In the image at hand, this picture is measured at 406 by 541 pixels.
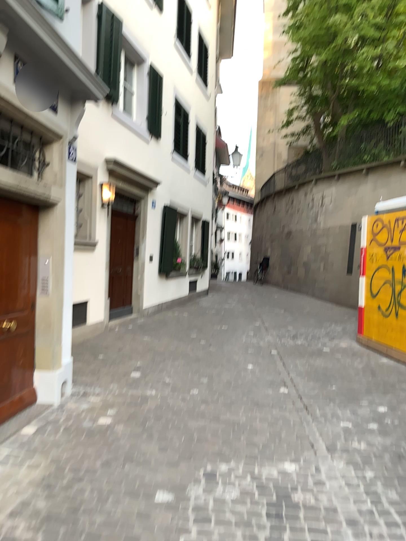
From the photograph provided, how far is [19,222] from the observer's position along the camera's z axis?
3.78 metres

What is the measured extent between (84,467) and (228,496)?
39.1 inches

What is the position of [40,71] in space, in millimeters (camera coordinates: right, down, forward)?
(-1304, -1570, 3600)

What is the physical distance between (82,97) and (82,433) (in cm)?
299

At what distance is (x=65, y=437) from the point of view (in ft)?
11.5

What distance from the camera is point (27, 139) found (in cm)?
372

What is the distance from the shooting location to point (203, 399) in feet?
15.0

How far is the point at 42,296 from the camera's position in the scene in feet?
13.6

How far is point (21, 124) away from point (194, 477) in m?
2.97

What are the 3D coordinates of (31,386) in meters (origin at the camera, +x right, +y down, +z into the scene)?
(-1.56, 1.07, 4.09)

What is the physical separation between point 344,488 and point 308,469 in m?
0.30

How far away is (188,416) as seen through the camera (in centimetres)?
409

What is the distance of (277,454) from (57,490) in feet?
5.26

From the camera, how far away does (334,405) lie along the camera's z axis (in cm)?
453

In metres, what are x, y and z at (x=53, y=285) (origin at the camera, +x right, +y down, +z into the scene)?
(-1.39, 0.15, 4.16)

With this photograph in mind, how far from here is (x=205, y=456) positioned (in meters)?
3.33

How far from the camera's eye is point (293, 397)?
187 inches
